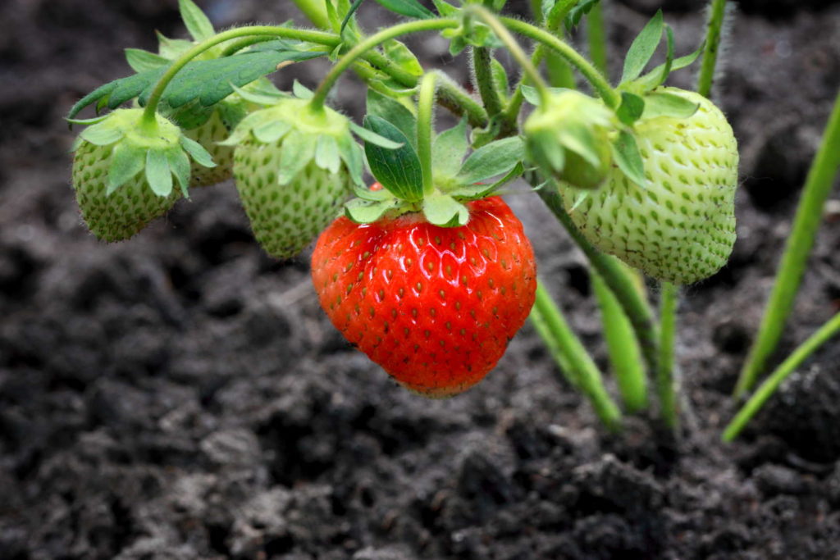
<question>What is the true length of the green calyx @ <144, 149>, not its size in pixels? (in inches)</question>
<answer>Around 0.9in, longest side.</answer>
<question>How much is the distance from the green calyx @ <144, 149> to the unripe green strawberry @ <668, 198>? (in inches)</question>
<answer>They're about 3.4in apart.</answer>
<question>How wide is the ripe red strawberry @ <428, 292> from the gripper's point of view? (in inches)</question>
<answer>Approximately 1.5in.</answer>
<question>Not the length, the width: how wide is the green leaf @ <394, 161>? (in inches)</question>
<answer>It's about 0.3in across.</answer>
